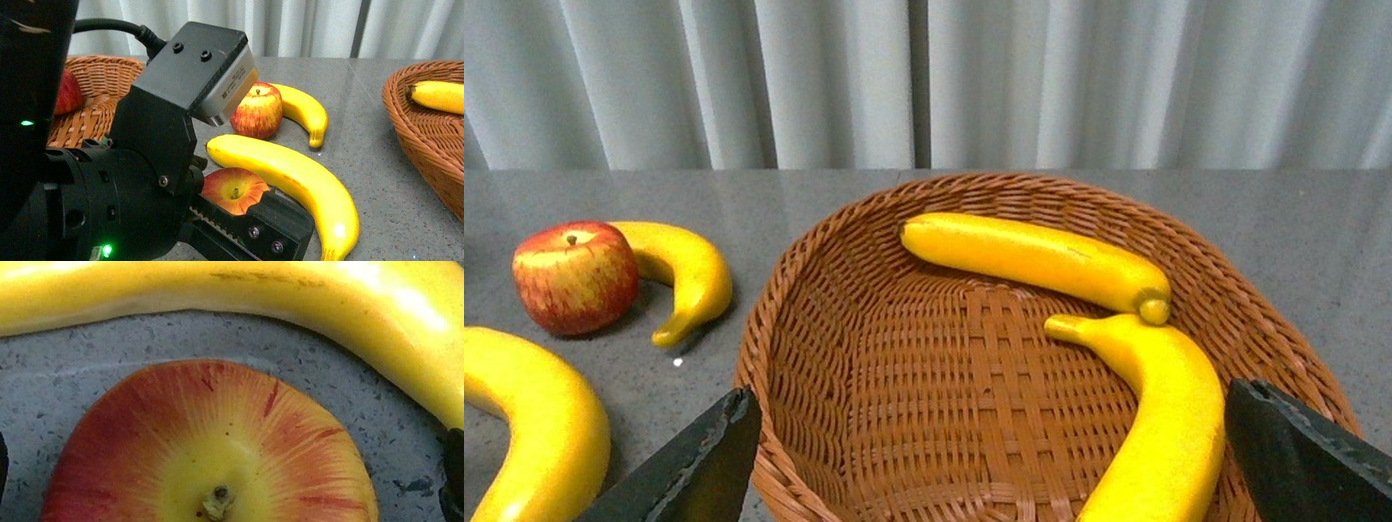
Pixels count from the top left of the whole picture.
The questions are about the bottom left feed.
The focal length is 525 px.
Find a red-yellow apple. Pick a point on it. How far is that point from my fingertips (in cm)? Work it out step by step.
Where the fingertips would meet: pixel (215, 439), depth ≈ 10.2 cm
Red-yellow apple: pixel (207, 504), depth ≈ 9.1 cm
Forward = object depth − fingertip depth = 9.1 − 10.2 = -1.1 cm
Right of the fingertips ≈ -0.2 cm
Down from the fingertips ≈ 0.9 cm
Distance = √(forward² + right² + down²) = √((-1.1)² + (-0.2)² + 0.9²) = 1.4 cm
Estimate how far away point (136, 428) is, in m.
0.10
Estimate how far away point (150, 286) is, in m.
0.15
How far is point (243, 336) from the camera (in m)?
0.17
